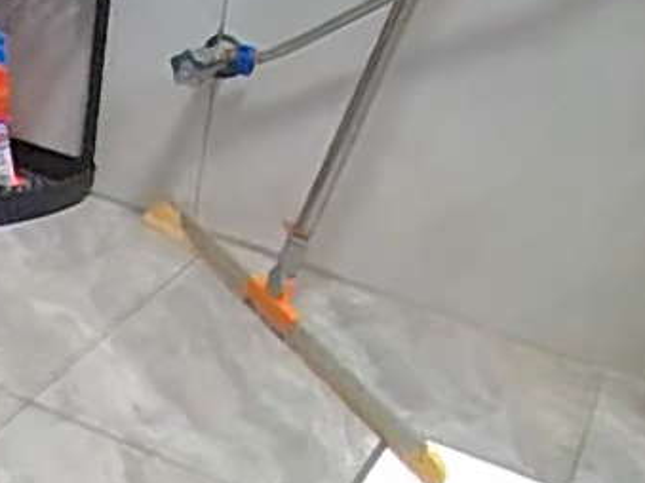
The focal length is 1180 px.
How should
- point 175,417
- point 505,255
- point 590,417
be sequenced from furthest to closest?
point 505,255 → point 590,417 → point 175,417

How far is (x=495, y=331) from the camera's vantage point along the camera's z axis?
1.151 meters

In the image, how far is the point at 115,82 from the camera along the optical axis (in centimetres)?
117.9

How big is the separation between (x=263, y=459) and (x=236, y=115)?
1.334 feet

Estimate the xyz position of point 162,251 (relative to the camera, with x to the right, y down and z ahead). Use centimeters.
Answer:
(-16.1, 1.1, 118.5)

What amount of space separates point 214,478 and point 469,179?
430 mm

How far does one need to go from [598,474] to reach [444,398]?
13.8 centimetres

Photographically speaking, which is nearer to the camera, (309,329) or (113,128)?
(309,329)

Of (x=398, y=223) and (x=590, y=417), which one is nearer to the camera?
(x=590, y=417)

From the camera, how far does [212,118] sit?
3.949 feet

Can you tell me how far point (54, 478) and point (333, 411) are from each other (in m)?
0.245

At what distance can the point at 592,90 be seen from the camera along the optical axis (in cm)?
107.5

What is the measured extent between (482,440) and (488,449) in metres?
0.012

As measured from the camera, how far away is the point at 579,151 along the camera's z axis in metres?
1.096

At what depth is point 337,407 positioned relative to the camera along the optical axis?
3.230 feet

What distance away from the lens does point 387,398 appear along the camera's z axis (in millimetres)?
999

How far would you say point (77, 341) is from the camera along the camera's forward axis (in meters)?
0.984

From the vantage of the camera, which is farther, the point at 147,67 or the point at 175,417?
the point at 147,67

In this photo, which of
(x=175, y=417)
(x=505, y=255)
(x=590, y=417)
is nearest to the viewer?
(x=175, y=417)

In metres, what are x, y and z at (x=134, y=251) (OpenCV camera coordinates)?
(-0.189, 0.011, 1.173)

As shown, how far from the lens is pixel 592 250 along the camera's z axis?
1101 millimetres

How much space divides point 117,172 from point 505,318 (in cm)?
41.9

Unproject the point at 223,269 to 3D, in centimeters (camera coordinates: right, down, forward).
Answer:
(-9.7, 2.7, 115.8)
